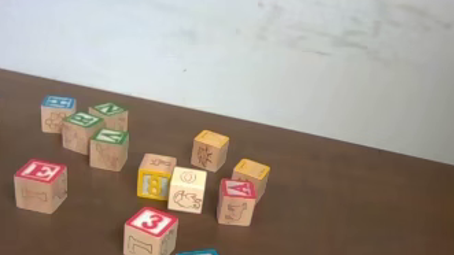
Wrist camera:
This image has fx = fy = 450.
1. To grasp the red-faced cube at pixel (239,193), what opening width is needed? I need it in centimetres. Leave out the unit.
3.1
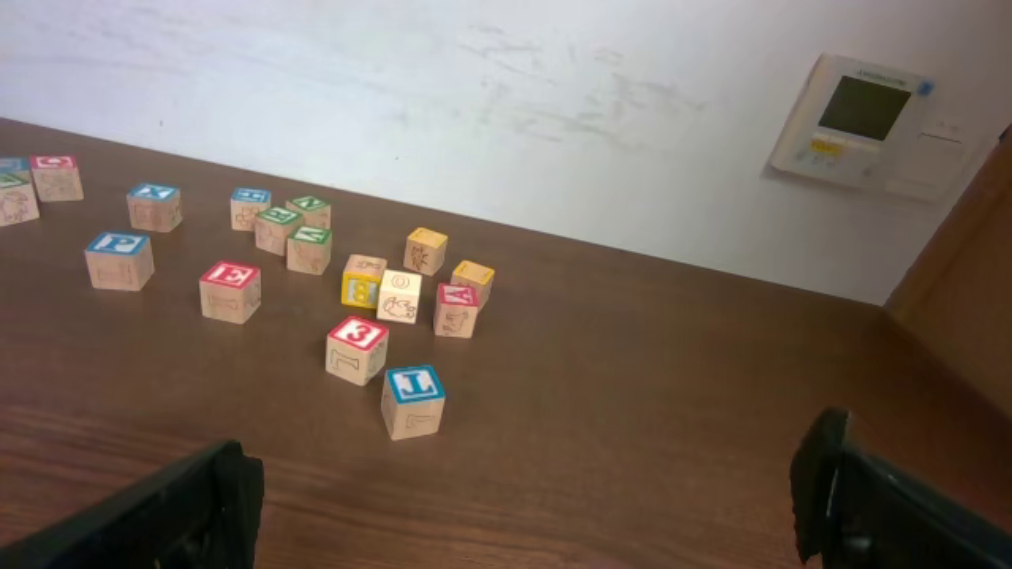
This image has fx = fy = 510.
2. To grasp the wooden cube at pixel (413,388), what opening width is needed? I need it in centimetres. Leave out the unit.
3.9
